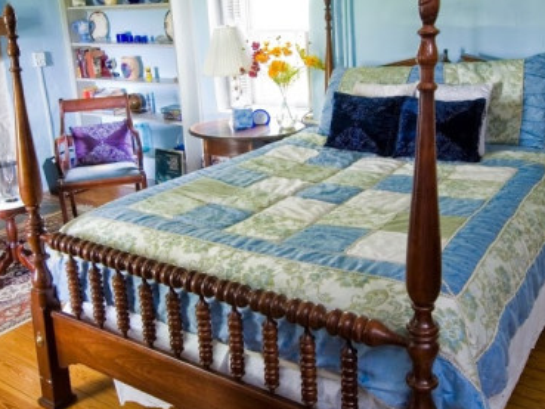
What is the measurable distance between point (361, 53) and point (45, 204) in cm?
275

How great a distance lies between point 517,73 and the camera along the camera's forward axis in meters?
3.16

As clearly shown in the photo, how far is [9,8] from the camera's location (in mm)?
2145

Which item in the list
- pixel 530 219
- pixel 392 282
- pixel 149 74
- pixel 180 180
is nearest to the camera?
pixel 392 282

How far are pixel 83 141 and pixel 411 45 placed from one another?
225 cm

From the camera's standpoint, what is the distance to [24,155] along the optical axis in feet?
7.63

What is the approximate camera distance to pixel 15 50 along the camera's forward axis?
7.08 feet

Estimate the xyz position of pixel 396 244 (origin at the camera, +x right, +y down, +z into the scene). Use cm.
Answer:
(40, 12, 206)

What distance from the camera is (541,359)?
2.71 meters

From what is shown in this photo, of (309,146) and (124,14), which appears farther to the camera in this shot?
(124,14)

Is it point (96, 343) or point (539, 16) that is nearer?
point (96, 343)

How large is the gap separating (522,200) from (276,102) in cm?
233

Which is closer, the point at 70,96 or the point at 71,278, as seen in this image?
the point at 71,278

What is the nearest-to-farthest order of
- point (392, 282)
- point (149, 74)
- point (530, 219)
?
point (392, 282) → point (530, 219) → point (149, 74)

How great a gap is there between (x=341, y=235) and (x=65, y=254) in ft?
3.30

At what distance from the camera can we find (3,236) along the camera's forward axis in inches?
173

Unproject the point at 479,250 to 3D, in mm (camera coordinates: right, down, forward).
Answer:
(646, 140, 2012)

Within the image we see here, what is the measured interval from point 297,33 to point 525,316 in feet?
8.58

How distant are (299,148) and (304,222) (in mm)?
1079

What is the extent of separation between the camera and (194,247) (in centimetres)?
213

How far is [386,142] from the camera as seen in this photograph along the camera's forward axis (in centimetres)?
318

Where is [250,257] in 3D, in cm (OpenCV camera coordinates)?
(-7, 16, 202)

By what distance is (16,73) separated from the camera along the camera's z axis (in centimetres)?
219
